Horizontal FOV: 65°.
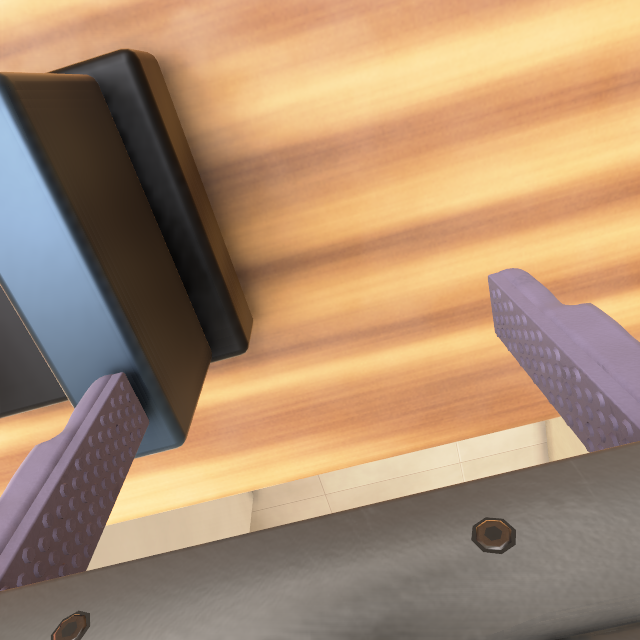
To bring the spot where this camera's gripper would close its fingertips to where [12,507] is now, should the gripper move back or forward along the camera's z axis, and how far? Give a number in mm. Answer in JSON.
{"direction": "back", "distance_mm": 48}

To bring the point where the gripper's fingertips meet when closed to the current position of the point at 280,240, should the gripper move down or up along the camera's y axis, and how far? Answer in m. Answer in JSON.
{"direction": "up", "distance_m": 0.048}

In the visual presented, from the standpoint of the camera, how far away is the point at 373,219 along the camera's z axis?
0.785 ft

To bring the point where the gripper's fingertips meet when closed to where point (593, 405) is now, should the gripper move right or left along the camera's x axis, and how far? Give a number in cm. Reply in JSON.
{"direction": "right", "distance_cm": 5.5}

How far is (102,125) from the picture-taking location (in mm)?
170

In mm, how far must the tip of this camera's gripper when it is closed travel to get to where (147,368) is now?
51

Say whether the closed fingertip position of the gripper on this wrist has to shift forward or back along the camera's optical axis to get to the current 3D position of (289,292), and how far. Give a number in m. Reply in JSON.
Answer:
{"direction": "forward", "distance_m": 0.101}

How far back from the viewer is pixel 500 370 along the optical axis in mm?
279

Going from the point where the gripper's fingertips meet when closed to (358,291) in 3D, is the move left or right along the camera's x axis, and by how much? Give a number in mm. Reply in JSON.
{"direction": "right", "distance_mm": 23}

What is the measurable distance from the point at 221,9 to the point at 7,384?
188 millimetres

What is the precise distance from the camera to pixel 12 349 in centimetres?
22.3

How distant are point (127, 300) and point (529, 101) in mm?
187

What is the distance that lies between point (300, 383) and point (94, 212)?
15.6cm

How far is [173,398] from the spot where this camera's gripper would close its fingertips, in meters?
0.05

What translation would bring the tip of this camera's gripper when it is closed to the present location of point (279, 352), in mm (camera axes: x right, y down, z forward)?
(-18, 8, 116)

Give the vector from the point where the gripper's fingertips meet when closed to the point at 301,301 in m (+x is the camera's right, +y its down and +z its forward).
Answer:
(-0.006, -0.019, 0.104)

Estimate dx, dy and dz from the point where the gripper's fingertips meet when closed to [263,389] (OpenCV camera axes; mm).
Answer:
(-28, 29, 126)

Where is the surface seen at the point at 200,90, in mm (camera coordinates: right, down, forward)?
(-51, -97, 213)

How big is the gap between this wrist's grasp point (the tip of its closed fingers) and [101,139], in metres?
0.10

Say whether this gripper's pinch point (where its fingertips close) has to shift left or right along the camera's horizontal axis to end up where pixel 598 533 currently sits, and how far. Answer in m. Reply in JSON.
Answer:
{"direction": "right", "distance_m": 0.032}
